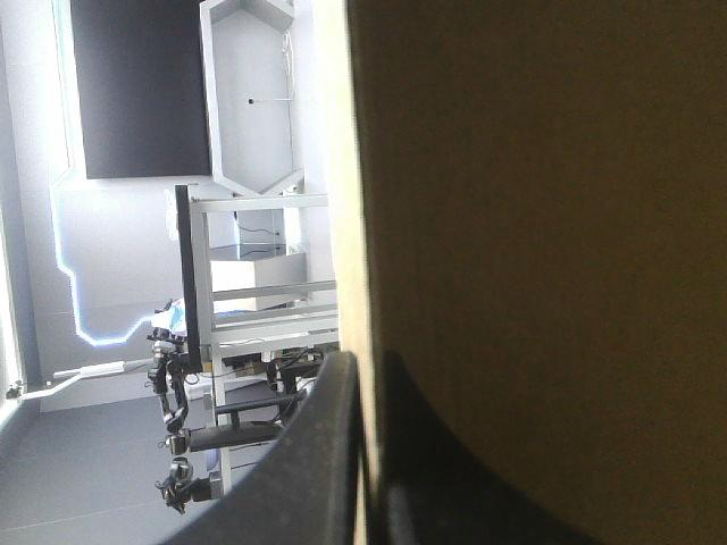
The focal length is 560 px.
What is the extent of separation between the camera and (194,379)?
3250 millimetres

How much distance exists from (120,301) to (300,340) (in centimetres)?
328.5

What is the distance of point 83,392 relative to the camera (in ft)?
18.74

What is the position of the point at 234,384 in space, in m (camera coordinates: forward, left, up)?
(3.408, 0.753, -0.850)

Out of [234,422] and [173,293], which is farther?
[173,293]

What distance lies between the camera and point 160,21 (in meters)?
5.75

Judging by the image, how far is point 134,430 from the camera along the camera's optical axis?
5099mm

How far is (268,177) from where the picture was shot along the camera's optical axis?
6.06 m

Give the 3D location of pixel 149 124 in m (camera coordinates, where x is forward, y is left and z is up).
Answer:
(5.756, 2.134, 1.224)

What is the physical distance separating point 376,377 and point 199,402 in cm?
356.6

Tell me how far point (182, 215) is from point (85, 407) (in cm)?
420.1

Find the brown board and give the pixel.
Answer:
(545, 227)

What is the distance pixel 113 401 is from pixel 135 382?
0.923 ft

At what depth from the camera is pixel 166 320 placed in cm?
292.4

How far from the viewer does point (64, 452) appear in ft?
15.99

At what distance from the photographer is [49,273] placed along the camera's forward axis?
5.59m

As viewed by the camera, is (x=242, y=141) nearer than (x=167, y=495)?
No
